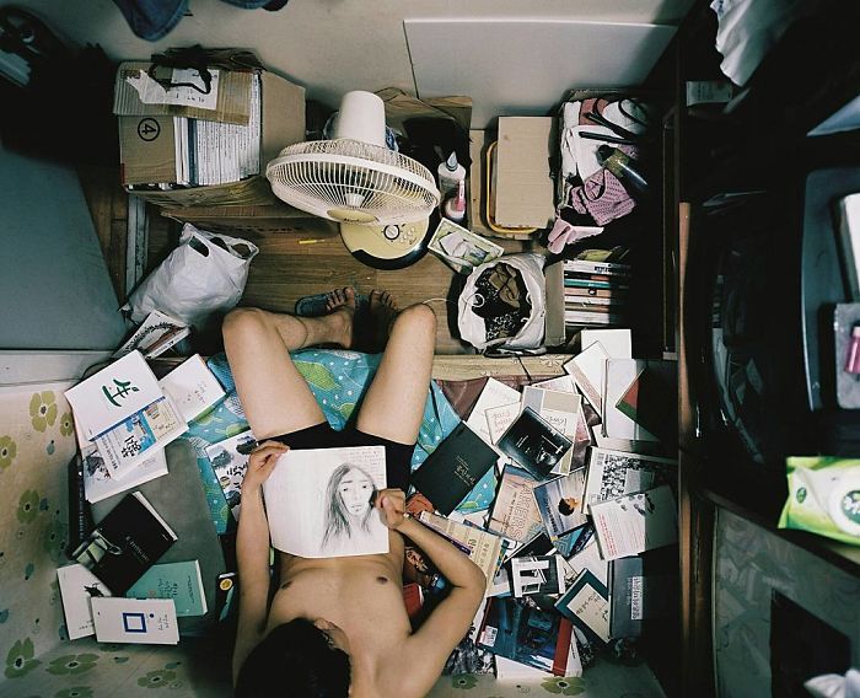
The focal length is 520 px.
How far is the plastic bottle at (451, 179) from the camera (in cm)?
194.5
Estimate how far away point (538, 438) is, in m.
1.80
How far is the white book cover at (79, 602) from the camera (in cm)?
173.5
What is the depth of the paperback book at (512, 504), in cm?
182.1
